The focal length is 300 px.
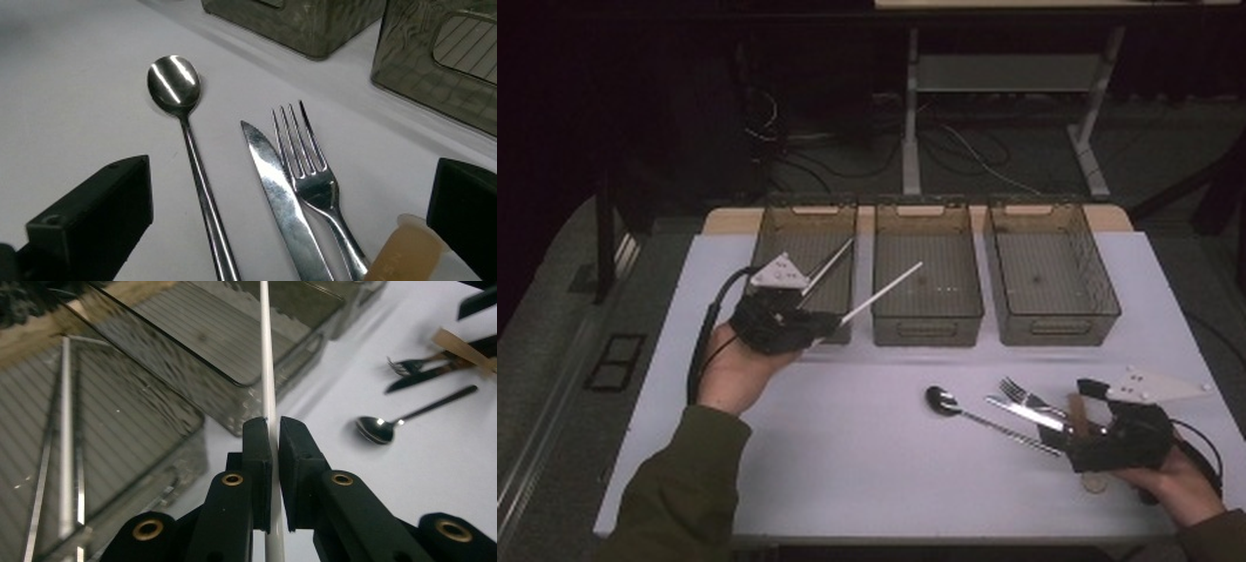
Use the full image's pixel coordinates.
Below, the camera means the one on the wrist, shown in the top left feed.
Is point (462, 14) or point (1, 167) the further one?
point (1, 167)

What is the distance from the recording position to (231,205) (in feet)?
0.507

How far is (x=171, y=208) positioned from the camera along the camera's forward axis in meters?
0.158

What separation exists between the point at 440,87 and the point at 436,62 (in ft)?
0.051

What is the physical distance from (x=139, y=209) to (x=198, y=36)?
0.224 m

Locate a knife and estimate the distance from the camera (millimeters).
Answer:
(277, 201), 151 millimeters

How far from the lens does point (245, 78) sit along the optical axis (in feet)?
0.739

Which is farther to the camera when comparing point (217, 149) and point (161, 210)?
point (217, 149)

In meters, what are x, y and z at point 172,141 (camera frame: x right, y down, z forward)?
(-0.047, 0.001, 0.190)

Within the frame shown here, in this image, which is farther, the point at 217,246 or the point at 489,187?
the point at 217,246

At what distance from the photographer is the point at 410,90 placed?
0.188 metres

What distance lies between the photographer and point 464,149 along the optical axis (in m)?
0.162

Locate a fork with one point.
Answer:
[312, 172]

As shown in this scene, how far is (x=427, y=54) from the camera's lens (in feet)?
0.550

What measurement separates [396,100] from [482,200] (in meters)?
0.138

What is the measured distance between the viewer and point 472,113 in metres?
0.167

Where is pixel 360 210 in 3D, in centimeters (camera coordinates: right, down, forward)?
(5.5, 3.5, 14.5)

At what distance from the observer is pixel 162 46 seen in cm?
27.0

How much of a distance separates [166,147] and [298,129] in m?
0.081

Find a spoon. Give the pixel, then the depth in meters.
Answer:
(190, 140), 0.186 meters
